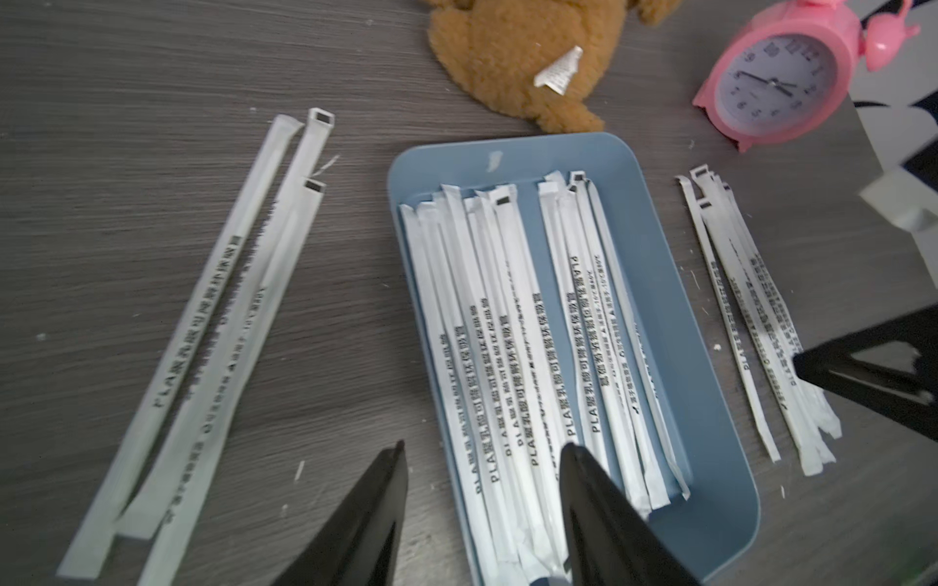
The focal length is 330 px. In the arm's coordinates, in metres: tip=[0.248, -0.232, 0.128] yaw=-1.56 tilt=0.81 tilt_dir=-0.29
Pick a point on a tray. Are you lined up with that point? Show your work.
Tray: at (705, 528)
Going straight down, the gripper lands at: (419, 428)
Offset right in the image ≈ 0.174 m
Offset up in the image ≈ -0.056 m
Image right, in the arm's axes = (cos(yaw), sin(yaw)) = (cos(-1.56), sin(-1.56)) = (0.011, -1.000)
Image up, in the arm's axes = (-sin(yaw), cos(yaw)) = (1.000, 0.011)
Move = offset right × image right + offset up × image up = 0.174 × (0.011, -1.000) + (-0.056) × (1.000, 0.011) = (-0.054, -0.175) m
Target = tip + move = (0.248, -0.232) + (-0.054, -0.175) = (0.194, -0.407) m
Length of the move = √((-0.054)² + (-0.175)²) = 0.183 m
Lined up (within 0.02 m)? 0.183 ≥ 0.02, so no
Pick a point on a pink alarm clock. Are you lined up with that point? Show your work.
Pink alarm clock: at (777, 84)
Going straight down, the gripper lands at: (419, 428)
Offset right in the image ≈ 0.312 m
Offset up in the image ≈ 0.280 m
Image right, in the arm's axes = (cos(yaw), sin(yaw)) = (cos(-1.56), sin(-1.56)) = (0.011, -1.000)
Image up, in the arm's axes = (-sin(yaw), cos(yaw)) = (1.000, 0.011)
Move = offset right × image right + offset up × image up = 0.312 × (0.011, -1.000) + 0.280 × (1.000, 0.011) = (0.283, -0.309) m
Target = tip + move = (0.248, -0.232) + (0.283, -0.309) = (0.531, -0.541) m
Length of the move = √(0.283² + (-0.309)²) = 0.419 m
Lined up (within 0.02 m)? 0.419 ≥ 0.02, so no
